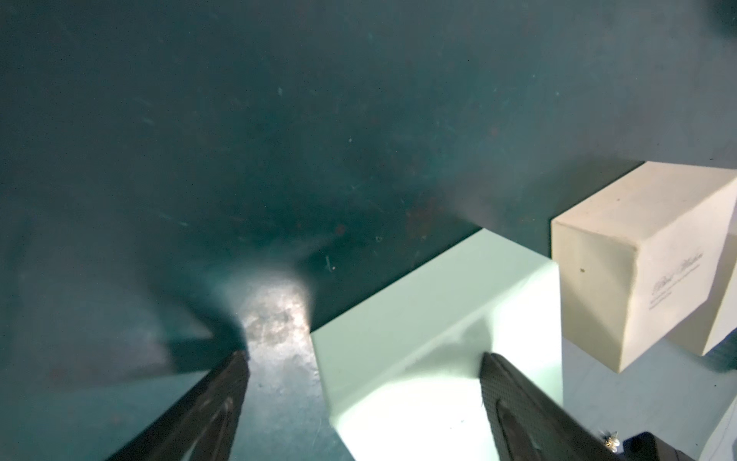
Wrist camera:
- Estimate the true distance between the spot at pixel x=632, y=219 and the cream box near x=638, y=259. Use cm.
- 2.0 cm
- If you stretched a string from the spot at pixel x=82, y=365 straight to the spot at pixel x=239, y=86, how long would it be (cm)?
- 9.3 cm
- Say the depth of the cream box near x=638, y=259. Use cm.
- 11.2 cm
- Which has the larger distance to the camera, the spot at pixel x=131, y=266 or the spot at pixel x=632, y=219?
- the spot at pixel x=632, y=219
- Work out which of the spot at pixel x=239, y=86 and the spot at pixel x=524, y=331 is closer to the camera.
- the spot at pixel x=239, y=86
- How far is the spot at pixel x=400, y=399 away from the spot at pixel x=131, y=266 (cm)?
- 9.0 cm
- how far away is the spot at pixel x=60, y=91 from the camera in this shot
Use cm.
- 6.1 cm
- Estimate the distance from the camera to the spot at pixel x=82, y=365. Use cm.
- 7.9 cm
